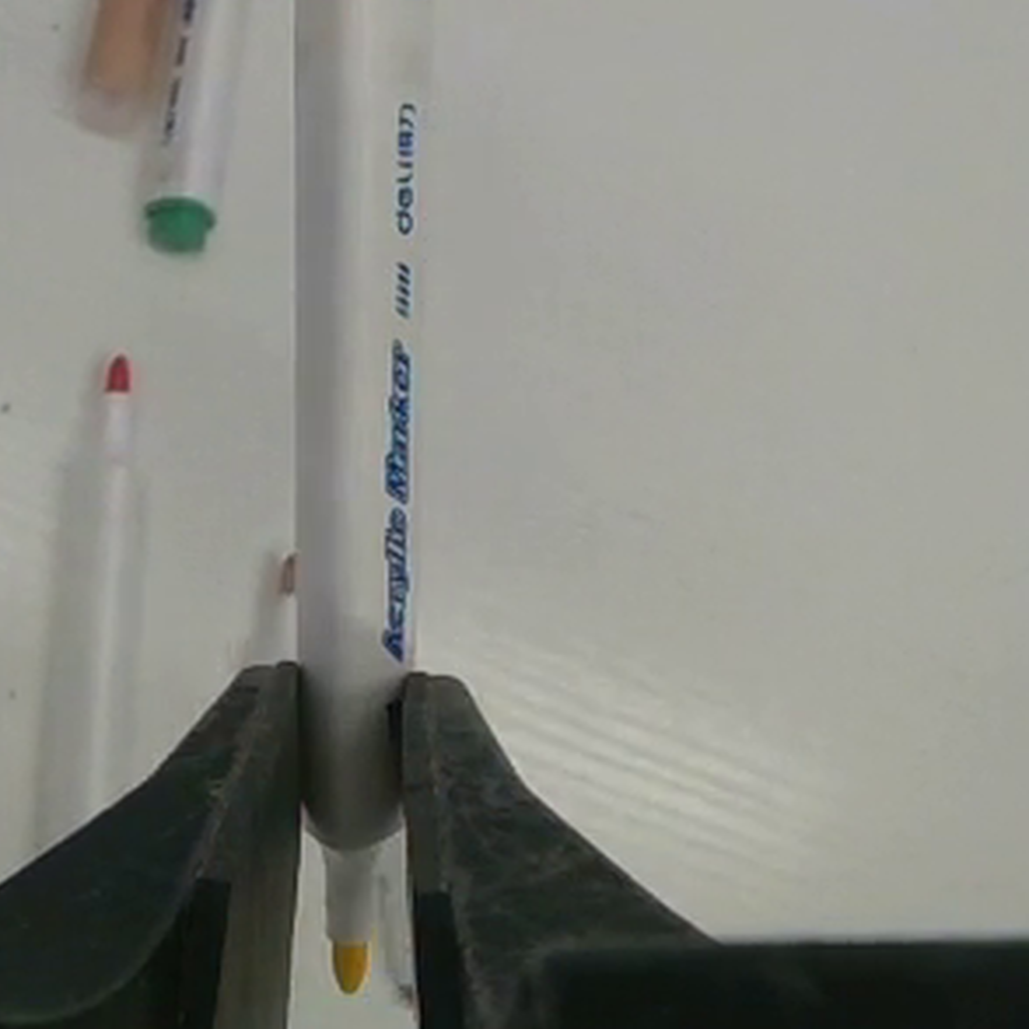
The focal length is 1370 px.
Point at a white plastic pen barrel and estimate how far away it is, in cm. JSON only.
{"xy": [365, 1], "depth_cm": 12.9}
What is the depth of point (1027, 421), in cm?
31.7
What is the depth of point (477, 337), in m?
0.271
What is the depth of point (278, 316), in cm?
25.7
